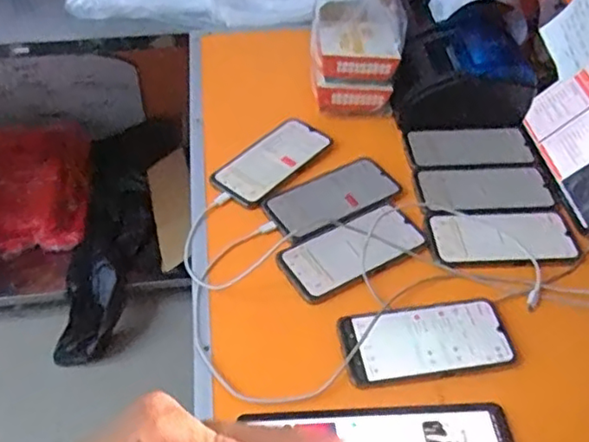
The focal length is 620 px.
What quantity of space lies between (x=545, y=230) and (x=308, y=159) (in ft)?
0.987

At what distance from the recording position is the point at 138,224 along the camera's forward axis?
5.524ft

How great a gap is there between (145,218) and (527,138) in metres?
1.122

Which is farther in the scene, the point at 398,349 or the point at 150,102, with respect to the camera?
the point at 150,102

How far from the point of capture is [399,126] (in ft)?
2.834

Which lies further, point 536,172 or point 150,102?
point 150,102

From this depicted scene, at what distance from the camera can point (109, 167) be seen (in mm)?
1767

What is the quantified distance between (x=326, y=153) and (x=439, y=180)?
0.152m

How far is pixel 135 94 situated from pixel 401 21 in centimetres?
133.6

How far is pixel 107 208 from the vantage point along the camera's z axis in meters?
1.708

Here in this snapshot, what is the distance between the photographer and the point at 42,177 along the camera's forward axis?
1667mm

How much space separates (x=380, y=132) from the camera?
0.855 meters

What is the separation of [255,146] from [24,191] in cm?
105.6

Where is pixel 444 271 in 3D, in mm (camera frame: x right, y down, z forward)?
(168, 57, 699)

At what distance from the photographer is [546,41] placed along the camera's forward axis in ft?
2.059

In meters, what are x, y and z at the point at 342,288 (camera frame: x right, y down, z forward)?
(0.052, 0.073, 0.677)

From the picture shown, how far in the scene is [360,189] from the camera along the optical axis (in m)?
0.781

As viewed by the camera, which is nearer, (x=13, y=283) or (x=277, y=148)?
(x=277, y=148)

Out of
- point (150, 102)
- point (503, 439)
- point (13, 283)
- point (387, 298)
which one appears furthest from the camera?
point (150, 102)

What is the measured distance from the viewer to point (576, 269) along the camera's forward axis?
702 mm

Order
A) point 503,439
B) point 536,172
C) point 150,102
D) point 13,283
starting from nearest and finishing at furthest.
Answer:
1. point 503,439
2. point 536,172
3. point 13,283
4. point 150,102

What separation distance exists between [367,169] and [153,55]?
133.2cm

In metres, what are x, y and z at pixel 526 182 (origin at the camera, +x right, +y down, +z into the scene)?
(0.290, -0.048, 0.787)
